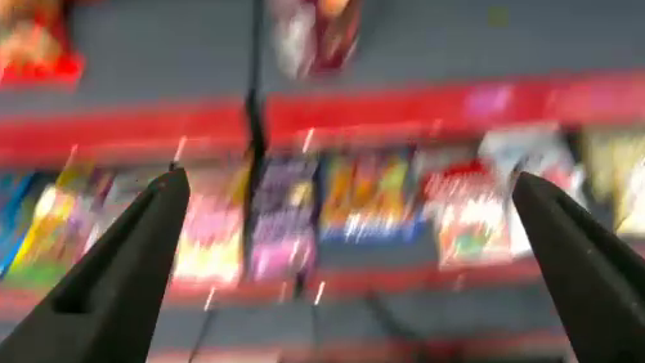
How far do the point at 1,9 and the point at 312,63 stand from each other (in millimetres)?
256

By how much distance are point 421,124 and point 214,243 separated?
456 millimetres

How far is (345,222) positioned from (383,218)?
62 millimetres

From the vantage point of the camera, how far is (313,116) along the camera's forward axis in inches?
13.65

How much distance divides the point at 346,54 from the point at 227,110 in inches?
4.30

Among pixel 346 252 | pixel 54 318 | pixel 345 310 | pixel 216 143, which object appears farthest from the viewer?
pixel 345 310

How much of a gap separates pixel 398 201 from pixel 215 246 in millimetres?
316

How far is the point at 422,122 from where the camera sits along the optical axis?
35.3 centimetres

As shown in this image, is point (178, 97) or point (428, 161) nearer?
point (178, 97)

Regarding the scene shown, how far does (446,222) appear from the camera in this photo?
0.732 m

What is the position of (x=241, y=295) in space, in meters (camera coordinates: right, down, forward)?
(-0.139, 0.193, 0.700)

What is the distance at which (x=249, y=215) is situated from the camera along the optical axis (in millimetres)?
718

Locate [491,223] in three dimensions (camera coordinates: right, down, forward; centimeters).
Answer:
(29.3, 7.3, 73.1)

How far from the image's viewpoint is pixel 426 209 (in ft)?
2.433

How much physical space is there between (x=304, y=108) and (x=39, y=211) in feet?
2.144

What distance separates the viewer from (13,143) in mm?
354

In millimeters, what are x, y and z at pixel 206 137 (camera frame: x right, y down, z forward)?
(-97, -37, 349)

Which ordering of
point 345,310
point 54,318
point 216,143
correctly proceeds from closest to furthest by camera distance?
1. point 54,318
2. point 216,143
3. point 345,310

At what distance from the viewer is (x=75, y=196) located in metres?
0.750

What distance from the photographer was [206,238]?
69.4cm

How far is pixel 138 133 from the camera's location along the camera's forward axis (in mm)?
352

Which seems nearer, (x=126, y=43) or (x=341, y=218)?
(x=126, y=43)

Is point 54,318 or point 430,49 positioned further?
point 430,49
